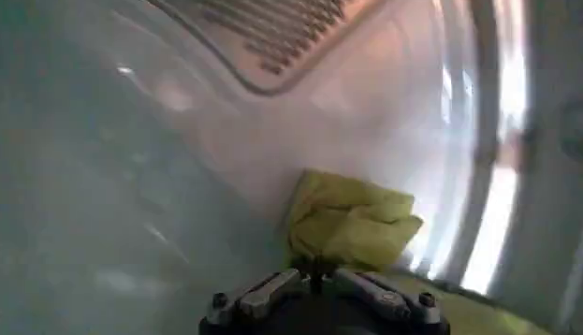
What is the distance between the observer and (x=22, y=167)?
161mm

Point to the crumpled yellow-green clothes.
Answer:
(348, 222)

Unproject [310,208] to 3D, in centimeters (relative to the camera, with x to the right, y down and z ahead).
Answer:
(1.2, 2.5, 19.0)

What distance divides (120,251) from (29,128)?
0.266 ft

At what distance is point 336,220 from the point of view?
0.616 feet

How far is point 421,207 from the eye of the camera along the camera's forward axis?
228 mm

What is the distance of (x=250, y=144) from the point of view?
0.193 metres

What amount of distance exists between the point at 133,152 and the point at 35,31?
2.88 inches

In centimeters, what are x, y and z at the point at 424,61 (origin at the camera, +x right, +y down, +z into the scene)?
(9.2, -7.3, 21.1)

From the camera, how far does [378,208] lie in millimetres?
192

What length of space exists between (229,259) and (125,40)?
14.0 cm

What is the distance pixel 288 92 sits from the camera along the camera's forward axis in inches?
7.68

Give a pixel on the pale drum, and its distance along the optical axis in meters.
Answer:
(116, 182), 0.177 meters

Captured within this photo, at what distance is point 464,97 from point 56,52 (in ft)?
0.834

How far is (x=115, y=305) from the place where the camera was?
0.182 m

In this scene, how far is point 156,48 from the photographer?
0.566 feet
